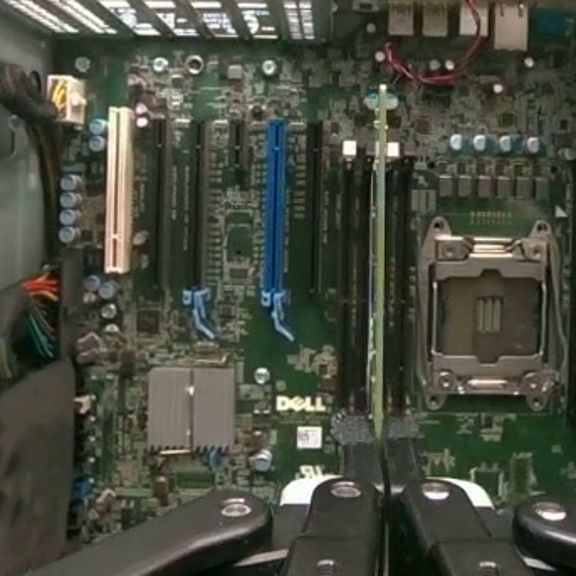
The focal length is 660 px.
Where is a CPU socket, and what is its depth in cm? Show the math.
Pixel: (491, 341)
Opposite edges: (488, 394), (491, 236)
Apparent span = sqrt((491 - 488)^2 + (394 - 236)^2) = 158 px
Actual span: about 8.4 cm
Distance from the camera = focal length * actual span / apparent span = 660 * 8.4 / 158 = 35.1 cm
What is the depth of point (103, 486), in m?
0.352
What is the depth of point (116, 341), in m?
0.352
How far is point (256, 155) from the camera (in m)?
0.355
